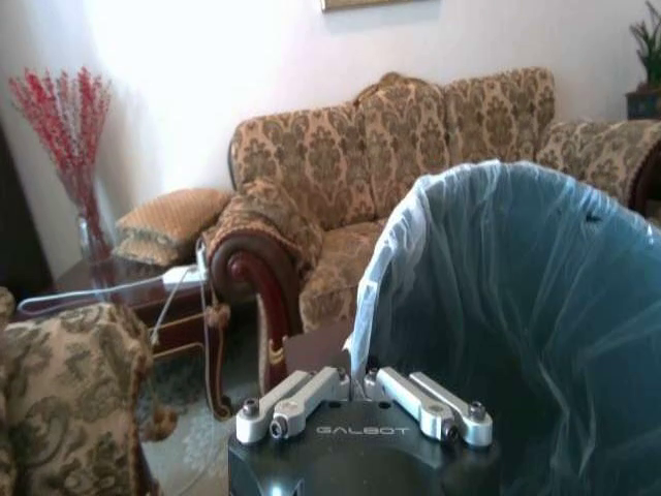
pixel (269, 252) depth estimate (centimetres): 132.7
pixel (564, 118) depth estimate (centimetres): 257.3
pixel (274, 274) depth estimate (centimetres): 134.5
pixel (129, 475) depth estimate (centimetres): 73.7
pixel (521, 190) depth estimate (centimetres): 25.8
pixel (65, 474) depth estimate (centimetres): 70.3
